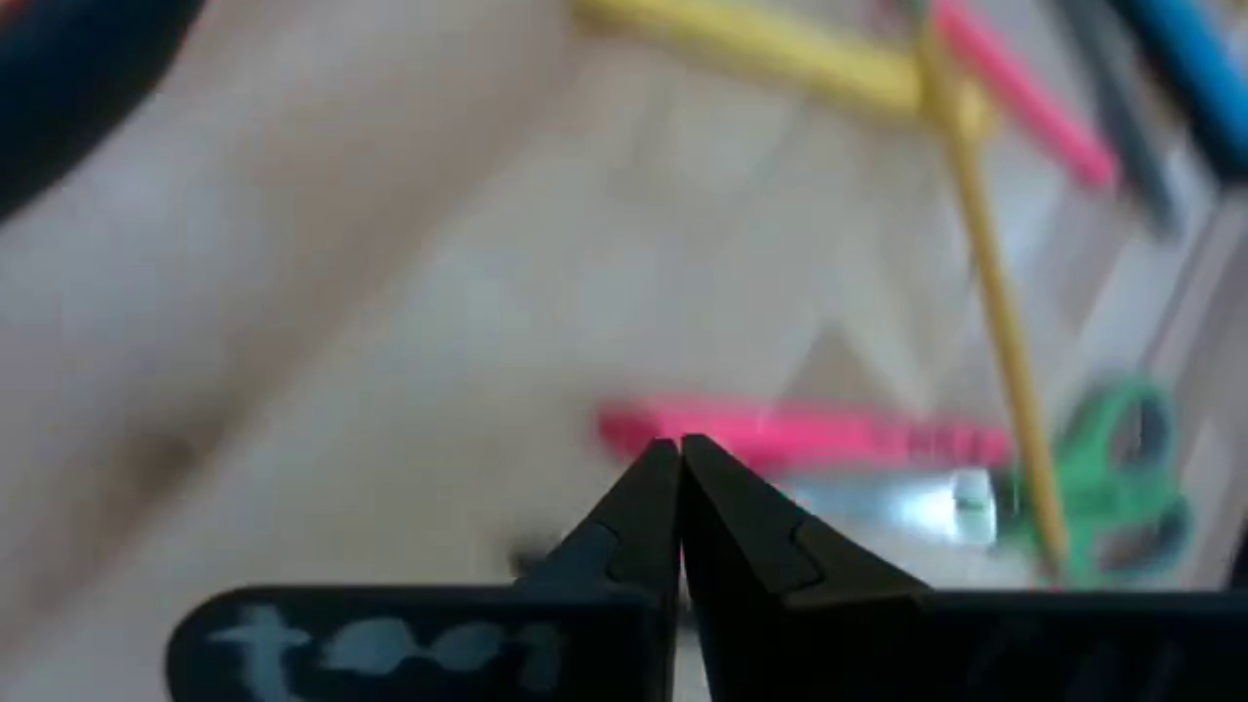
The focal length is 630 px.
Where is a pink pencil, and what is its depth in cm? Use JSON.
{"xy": [1063, 135], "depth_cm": 21.8}
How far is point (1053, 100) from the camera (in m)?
0.216
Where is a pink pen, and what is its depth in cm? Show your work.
Location: (790, 439)
Edges: (803, 472), (806, 404)
Size in the image = √((806 - 803)² + (472 - 404)²) = 68 px
Real size ≈ 1.8 cm
Depth = focal length × real size / size in the image = 630 × 1.8 / 68 = 16.7 cm
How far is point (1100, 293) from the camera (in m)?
0.229
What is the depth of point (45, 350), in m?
0.101
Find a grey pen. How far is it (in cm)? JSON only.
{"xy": [1124, 129], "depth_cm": 23.3}
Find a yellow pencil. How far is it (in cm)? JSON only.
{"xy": [933, 57], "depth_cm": 18.7}
